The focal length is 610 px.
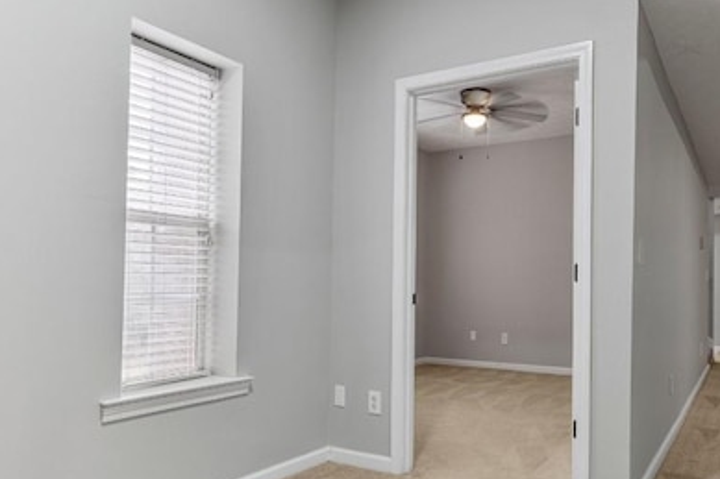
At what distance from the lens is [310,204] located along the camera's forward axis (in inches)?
126

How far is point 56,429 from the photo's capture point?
209 centimetres

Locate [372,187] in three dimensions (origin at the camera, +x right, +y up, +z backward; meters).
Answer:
(0.07, 0.27, -3.22)

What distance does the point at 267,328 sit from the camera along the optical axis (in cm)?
293

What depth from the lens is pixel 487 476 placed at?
9.85 feet

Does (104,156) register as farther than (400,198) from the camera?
No

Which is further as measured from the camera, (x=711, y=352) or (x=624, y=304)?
(x=711, y=352)

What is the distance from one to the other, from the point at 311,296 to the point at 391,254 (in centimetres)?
47

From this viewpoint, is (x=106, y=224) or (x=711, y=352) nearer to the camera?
(x=106, y=224)

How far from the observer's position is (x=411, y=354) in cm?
313

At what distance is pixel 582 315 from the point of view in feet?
8.43

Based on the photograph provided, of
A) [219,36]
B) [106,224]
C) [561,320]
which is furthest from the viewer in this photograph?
[561,320]

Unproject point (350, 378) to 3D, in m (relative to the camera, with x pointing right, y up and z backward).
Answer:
(-0.05, -0.75, -3.24)

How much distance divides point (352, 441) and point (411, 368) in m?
0.51

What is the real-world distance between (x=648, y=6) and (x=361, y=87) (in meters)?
1.43

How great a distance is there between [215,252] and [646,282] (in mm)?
2056

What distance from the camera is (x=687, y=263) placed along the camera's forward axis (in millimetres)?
4720

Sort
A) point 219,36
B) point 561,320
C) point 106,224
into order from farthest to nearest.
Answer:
point 561,320
point 219,36
point 106,224

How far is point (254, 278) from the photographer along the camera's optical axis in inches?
113

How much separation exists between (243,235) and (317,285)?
58 centimetres

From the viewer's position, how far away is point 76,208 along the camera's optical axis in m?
2.18

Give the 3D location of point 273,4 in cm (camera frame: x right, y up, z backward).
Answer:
(-41, 112, -303)

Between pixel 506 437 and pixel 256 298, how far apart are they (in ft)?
6.53
